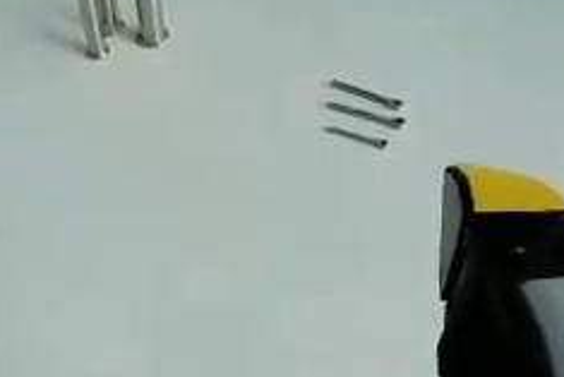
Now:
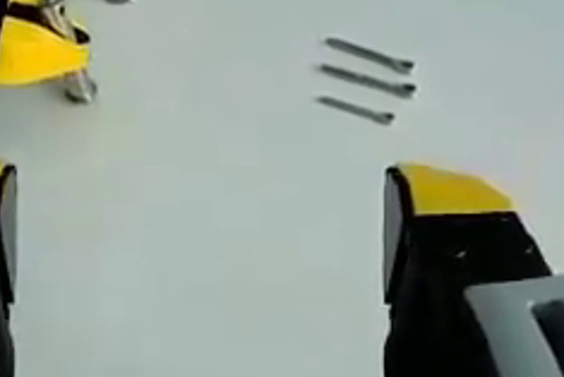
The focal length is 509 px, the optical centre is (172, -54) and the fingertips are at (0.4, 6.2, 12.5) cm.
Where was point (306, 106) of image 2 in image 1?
[314, 136]
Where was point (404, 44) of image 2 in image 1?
[395, 86]
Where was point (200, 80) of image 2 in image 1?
[223, 114]
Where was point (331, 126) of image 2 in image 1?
[336, 152]
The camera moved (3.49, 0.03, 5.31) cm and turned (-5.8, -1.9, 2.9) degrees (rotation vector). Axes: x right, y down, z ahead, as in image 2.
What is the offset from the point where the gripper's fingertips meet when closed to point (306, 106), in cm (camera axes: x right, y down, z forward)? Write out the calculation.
Match in image 1: (314, 136)
Lens distortion: too large to triangulate
Depth: about 23.9 cm
Right of the camera: about 6.6 cm
Down from the camera: about 8.0 cm
From the fingertips = (right, down, depth) - fingertips = (6.6, 8.0, 23.9) - (0.4, 6.2, 12.5) = (6.2, 1.8, 11.4) cm
Is that point where the fingertips would close? no
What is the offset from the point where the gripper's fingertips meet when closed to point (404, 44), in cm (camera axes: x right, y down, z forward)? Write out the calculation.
Match in image 1: (395, 86)
Lens distortion: too large to triangulate
Depth: about 26.4 cm
Right of the camera: about 13.1 cm
Down from the camera: about 5.6 cm
From the fingertips = (right, down, depth) - fingertips = (13.1, 5.6, 26.4) - (0.4, 6.2, 12.5) = (12.7, -0.6, 13.9) cm
Is that point where the fingertips would close? no
